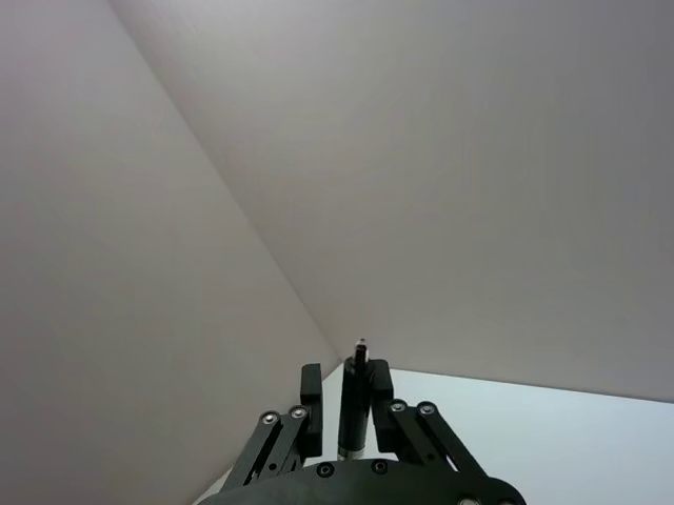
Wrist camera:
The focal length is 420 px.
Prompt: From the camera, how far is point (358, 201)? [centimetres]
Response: Estimated at 63.0cm.

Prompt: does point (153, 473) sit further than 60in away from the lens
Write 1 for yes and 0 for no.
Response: 0

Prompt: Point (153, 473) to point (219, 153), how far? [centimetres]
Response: The distance is about 65.4cm.

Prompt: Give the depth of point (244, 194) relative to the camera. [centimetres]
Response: The depth is 90.1cm.

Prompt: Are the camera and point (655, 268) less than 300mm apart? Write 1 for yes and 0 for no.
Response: 0

